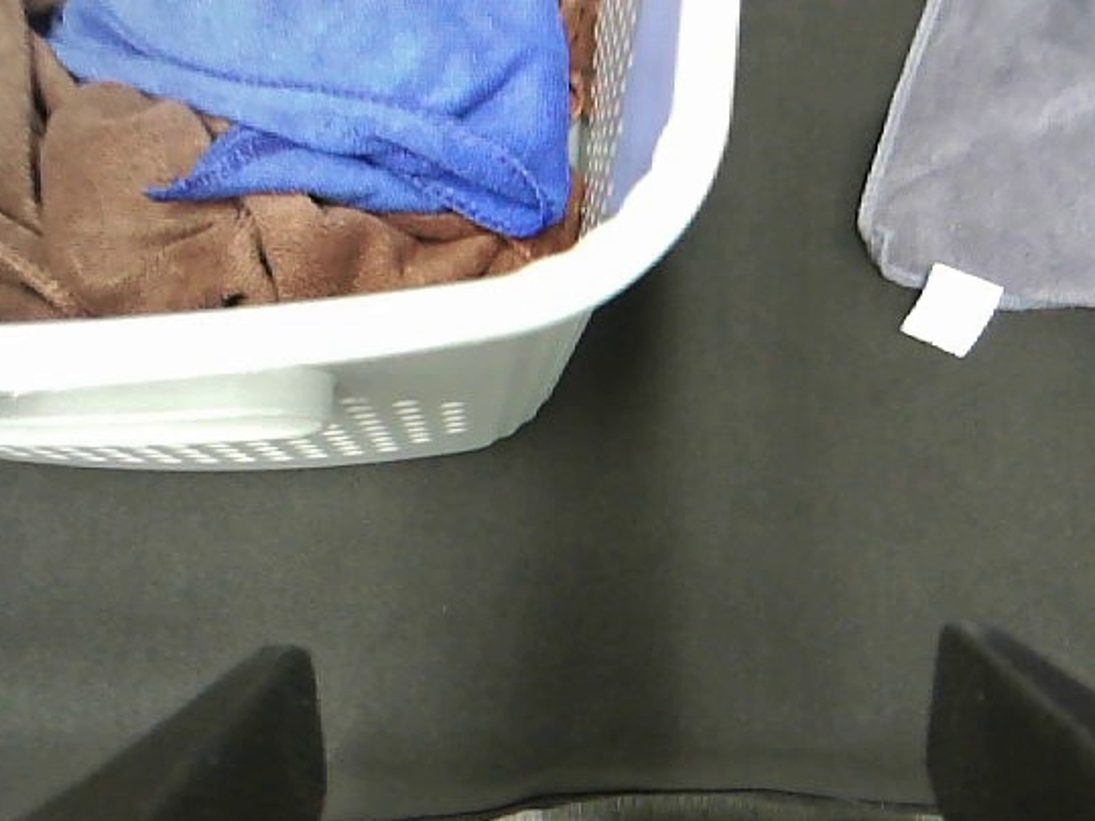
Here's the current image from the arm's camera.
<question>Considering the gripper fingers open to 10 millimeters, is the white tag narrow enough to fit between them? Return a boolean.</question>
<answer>false</answer>
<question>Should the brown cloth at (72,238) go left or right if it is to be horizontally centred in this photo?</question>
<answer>right</answer>
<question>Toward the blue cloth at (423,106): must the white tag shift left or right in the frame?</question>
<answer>left</answer>
